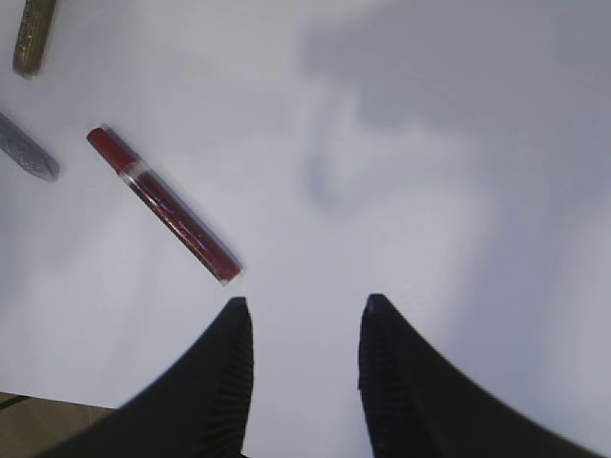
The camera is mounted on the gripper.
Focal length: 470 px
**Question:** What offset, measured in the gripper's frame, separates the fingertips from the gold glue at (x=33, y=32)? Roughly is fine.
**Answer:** left: 0.17 m, up: 0.05 m and forward: 0.23 m

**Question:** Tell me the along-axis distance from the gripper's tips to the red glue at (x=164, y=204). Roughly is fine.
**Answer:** about 0.17 m

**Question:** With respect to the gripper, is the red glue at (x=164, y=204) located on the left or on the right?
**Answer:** left

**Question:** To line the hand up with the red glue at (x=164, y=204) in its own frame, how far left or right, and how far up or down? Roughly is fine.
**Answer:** left: 0.08 m and down: 0.05 m

